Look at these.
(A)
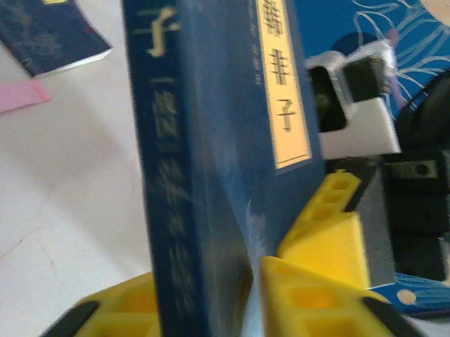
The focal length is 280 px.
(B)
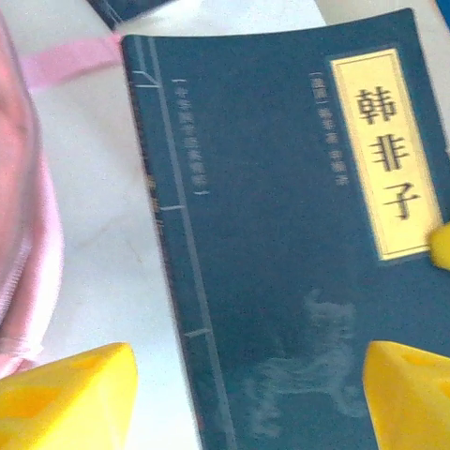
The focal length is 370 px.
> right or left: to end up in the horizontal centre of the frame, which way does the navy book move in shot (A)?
right
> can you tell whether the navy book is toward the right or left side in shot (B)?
right
